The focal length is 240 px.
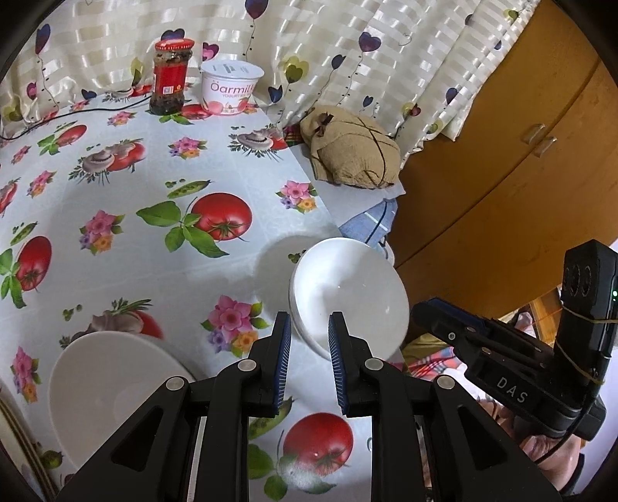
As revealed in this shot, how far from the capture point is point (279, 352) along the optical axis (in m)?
0.088

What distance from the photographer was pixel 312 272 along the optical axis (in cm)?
19.8

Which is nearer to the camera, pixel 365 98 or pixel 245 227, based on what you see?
pixel 245 227

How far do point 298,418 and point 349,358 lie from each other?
0.138 meters

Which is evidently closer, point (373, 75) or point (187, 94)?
point (187, 94)

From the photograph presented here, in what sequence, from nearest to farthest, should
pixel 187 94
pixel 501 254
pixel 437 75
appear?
pixel 187 94
pixel 437 75
pixel 501 254

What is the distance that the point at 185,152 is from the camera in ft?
0.892

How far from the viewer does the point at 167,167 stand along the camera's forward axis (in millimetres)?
249

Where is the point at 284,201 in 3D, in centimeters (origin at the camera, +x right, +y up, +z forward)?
(-2.9, 7.2, 29.1)

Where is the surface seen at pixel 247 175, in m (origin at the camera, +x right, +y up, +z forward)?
(-0.079, 0.110, 0.290)

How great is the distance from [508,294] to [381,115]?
0.782 m

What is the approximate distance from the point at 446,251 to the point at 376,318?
0.765m

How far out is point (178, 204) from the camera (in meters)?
0.231

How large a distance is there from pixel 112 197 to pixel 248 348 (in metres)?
0.228

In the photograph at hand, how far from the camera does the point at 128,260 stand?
0.181 metres

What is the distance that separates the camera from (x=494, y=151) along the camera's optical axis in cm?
53.5

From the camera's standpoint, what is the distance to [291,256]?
0.253 metres

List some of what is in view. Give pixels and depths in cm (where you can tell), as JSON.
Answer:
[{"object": "red-lidded jar", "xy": [170, 77], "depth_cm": 24.1}, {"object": "white bowl", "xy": [350, 294], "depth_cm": 22.0}, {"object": "yogurt tub", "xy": [230, 89], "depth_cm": 30.0}, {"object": "wooden cabinet", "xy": [524, 165]}]
